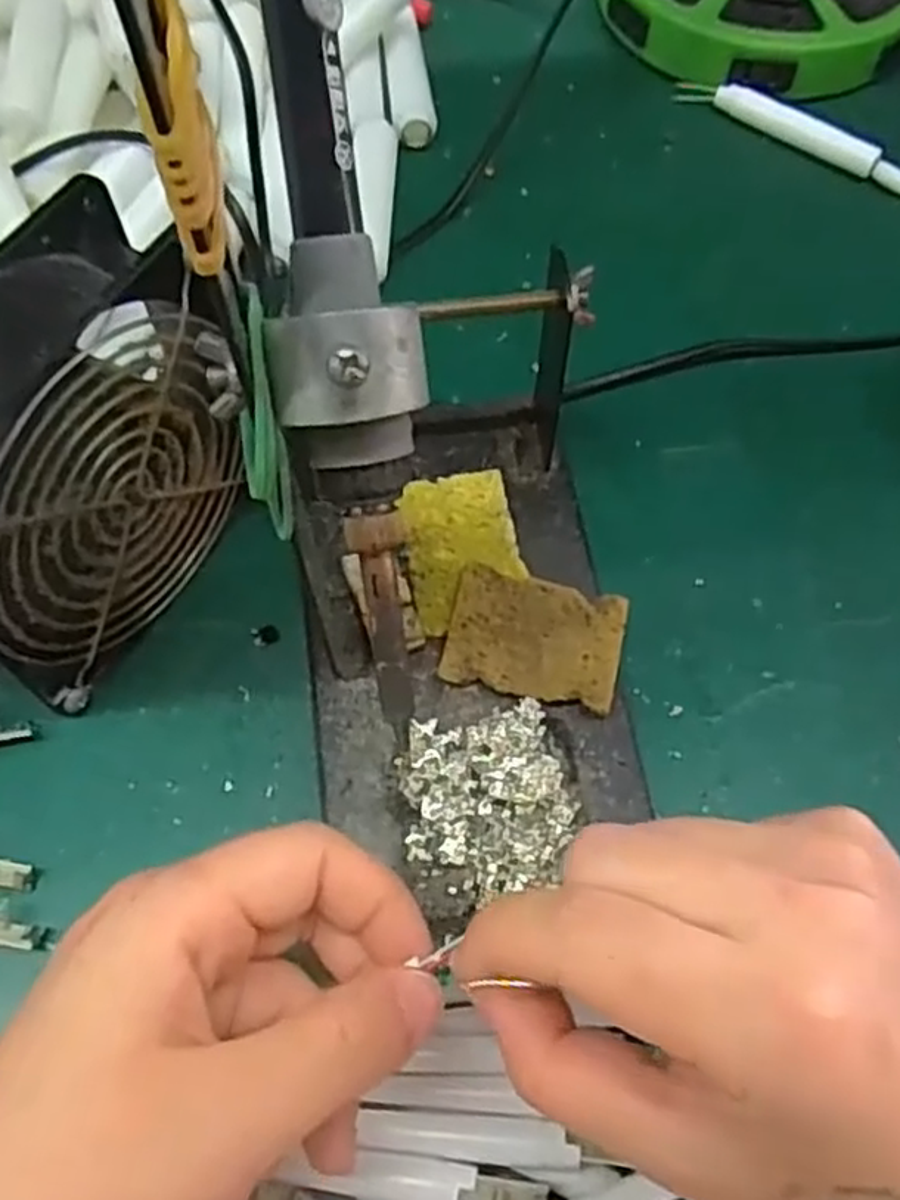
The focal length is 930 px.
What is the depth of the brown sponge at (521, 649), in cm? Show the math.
Edge pixels: (449, 622), (620, 659)
Physical span ~ 5.7 cm
Apparent span = sqrt((620 - 449)**2 + (659 - 622)**2) = 175 px
Distance from the camera = focal length * physical span / apparent span = 930 * 5.7 / 175 = 30.3 cm
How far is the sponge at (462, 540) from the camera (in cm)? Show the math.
Edge pixels: (405, 486), (444, 635)
Physical span ~ 5.3 cm
Apparent span = sqrt((444 - 405)**2 + (635 - 486)**2) = 154 px
Distance from the camera = focal length * physical span / apparent span = 930 * 5.3 / 154 = 32.0 cm
